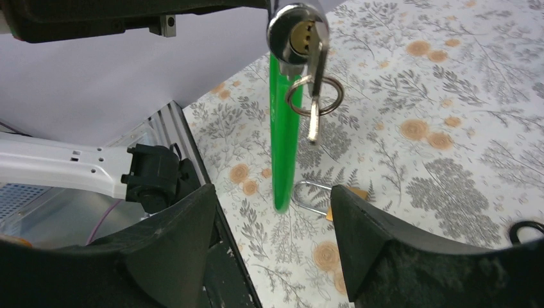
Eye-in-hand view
(1) Need to know if the spot at (446,114) is further from the camera than the spot at (199,206).
[A] No [B] Yes
Solution: B
(2) Depth of the spot at (424,52) from the viewer?
[A] 64.4 inches [B] 19.8 inches [C] 35.7 inches [D] 11.0 inches
Solution: B
(3) Nearer to camera: the spot at (235,188), or the spot at (521,139)?
[A] the spot at (235,188) [B] the spot at (521,139)
Solution: B
(4) Distance from camera: which is greater, the spot at (107,156) or the spot at (196,64)?
[A] the spot at (196,64) [B] the spot at (107,156)
Solution: A
(5) Give me the direct distance from the spot at (521,139) to the spot at (235,188).
[A] 24.3 inches [B] 17.0 inches
Solution: B
(6) What's the straight distance from the spot at (107,156) over to the spot at (196,64)?
[A] 14.3 inches [B] 10.0 inches
Solution: A
(7) Give the 3D distance separating the spot at (199,206) and the spot at (446,114).
[A] 17.4 inches [B] 11.9 inches
Solution: A
